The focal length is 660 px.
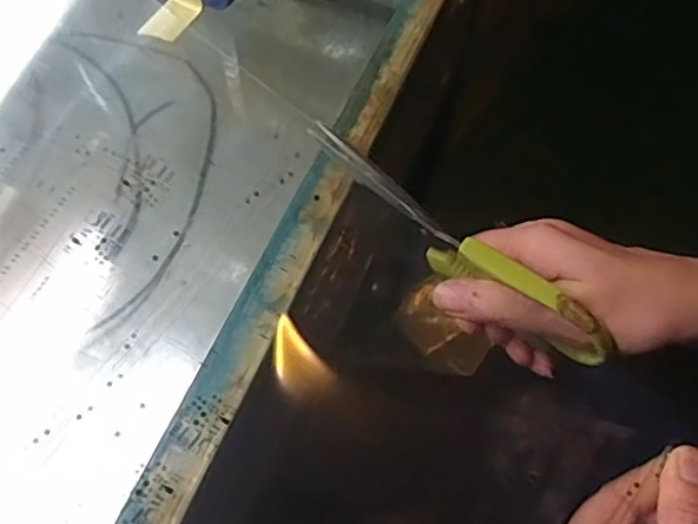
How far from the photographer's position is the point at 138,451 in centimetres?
26.4

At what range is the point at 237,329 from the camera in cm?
29.4

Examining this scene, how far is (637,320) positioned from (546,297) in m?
0.043

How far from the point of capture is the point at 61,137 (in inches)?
19.89

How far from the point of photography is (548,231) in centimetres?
29.8

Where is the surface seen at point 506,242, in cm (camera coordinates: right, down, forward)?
(7.3, -0.9, 30.5)

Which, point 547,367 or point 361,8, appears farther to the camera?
point 361,8

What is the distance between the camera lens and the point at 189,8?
373mm

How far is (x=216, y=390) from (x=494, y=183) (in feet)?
4.394

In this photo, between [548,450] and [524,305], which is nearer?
[524,305]

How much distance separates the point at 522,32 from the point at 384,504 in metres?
1.304

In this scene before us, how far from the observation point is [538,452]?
0.448 m

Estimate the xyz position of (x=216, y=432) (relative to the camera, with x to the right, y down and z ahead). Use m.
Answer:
(-0.053, 0.069, 0.269)

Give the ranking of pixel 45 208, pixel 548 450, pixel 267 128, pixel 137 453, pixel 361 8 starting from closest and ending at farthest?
1. pixel 137 453
2. pixel 548 450
3. pixel 45 208
4. pixel 267 128
5. pixel 361 8

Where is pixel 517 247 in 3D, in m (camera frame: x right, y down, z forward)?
(0.077, -0.007, 0.301)

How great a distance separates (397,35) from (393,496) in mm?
326

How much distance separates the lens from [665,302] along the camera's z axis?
0.279 m

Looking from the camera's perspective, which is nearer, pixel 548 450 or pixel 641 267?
pixel 641 267

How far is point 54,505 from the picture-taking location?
254 mm

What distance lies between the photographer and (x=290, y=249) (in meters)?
0.313

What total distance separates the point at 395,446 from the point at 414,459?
0.055ft

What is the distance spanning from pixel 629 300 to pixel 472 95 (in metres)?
1.269

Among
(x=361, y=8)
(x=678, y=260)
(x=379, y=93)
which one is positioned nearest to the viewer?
(x=678, y=260)
